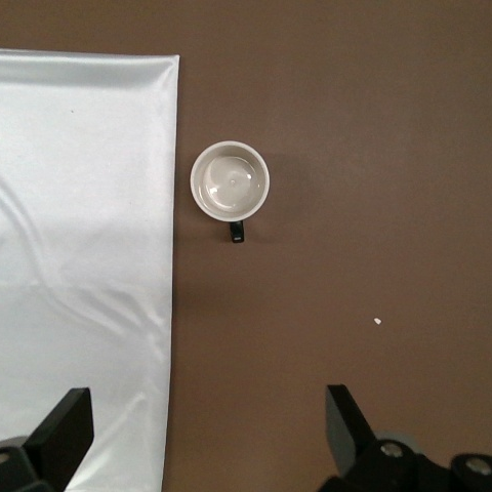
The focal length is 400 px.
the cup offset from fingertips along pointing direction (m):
0.407
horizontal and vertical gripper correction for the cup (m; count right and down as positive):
0.006, -0.110
